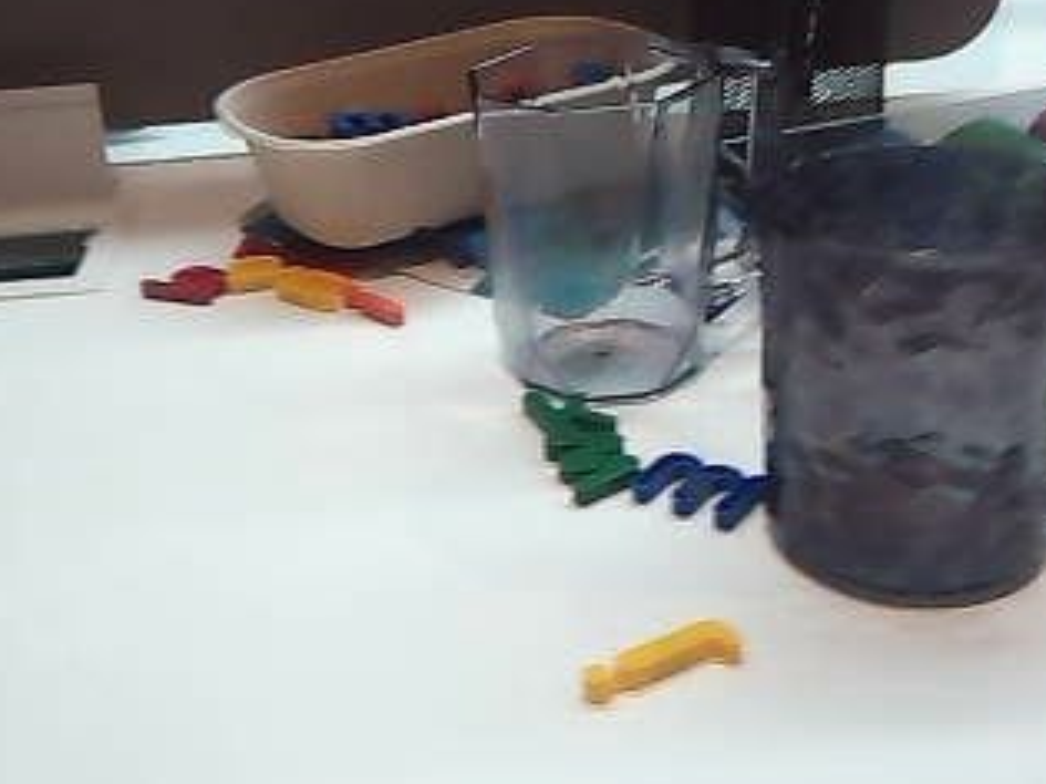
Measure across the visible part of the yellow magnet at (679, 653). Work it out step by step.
True span ≈ 4.2 cm
Opposite edges: (581, 683), (740, 635)
Span in the image = √((740 − 581)² + (683 − 635)²) = 166 px
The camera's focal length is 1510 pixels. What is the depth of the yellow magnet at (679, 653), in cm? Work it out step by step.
Depth = focal length × true span ÷ span in the image = 1510 × 4.2 ÷ 166 = 38.2 cm
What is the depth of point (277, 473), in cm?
46.8
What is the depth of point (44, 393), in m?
0.529
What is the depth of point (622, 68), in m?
0.624
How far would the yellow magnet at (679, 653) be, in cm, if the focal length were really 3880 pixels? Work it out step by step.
Depth = focal length × true span ÷ span in the image = 3880 × 4.2 ÷ 166 = 98.2 cm
